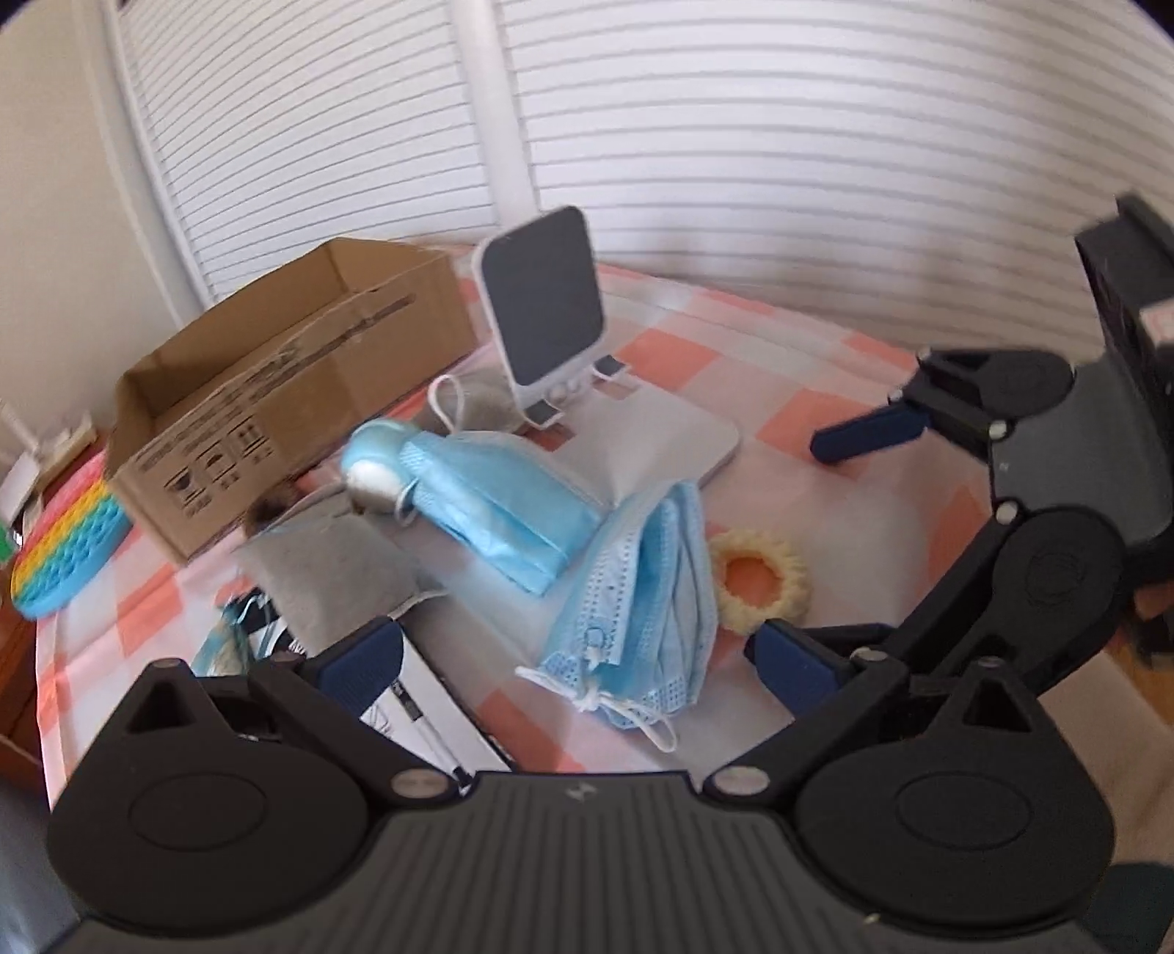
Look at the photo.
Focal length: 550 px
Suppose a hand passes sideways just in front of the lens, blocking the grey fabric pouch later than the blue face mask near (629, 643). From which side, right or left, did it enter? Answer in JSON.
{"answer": "right"}
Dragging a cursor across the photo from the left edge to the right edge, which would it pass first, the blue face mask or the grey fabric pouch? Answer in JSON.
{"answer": "the grey fabric pouch"}
